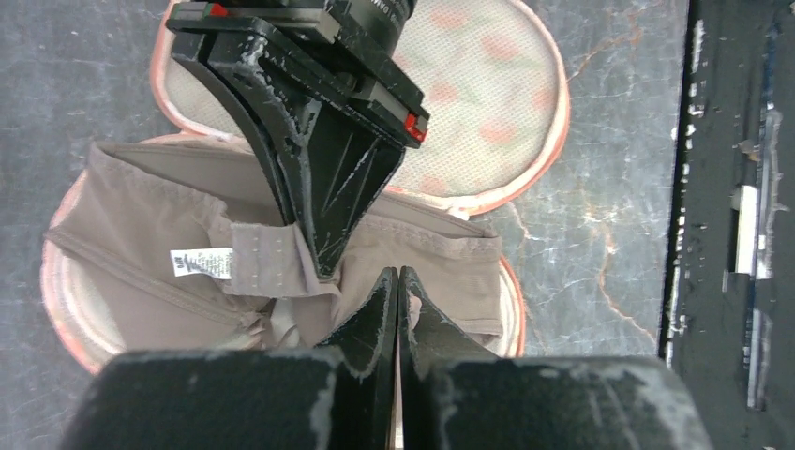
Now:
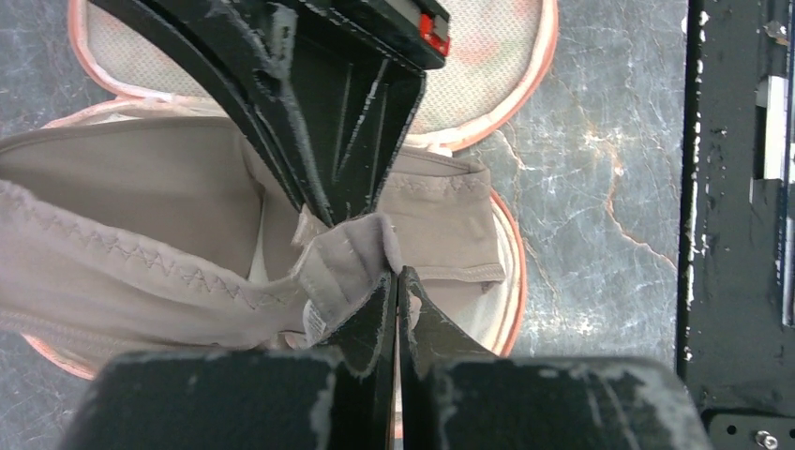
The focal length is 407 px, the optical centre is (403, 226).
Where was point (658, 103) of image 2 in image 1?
[649, 195]
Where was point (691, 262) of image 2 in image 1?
[670, 339]
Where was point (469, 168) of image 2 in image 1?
[483, 233]
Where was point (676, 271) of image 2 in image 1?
[656, 346]
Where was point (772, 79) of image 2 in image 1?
[744, 187]
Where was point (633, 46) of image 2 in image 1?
[630, 145]
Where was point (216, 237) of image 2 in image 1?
hidden
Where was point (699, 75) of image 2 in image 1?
[685, 176]
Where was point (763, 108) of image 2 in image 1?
[737, 211]
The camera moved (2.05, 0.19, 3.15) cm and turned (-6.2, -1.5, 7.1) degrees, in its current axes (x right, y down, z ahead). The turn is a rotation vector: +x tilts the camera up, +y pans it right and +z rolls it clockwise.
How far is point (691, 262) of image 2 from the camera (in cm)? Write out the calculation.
In image 1: (670, 339)
Lens distortion: small
With the camera's turn undone = (670, 339) rotated by (6.2, 1.5, -7.1) degrees = (689, 260)
Shift in x = 689 - 691 = -2 px, too small to triangulate
Depth by eye ~ 27.1 cm
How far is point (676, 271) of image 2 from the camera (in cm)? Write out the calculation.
In image 1: (656, 346)
Lens distortion: small
With the camera's turn undone = (656, 346) rotated by (6.2, 1.5, -7.1) degrees = (676, 269)
Shift in y = 269 - 271 = -2 px, too small to triangulate
Depth by eye ~ 27.1 cm
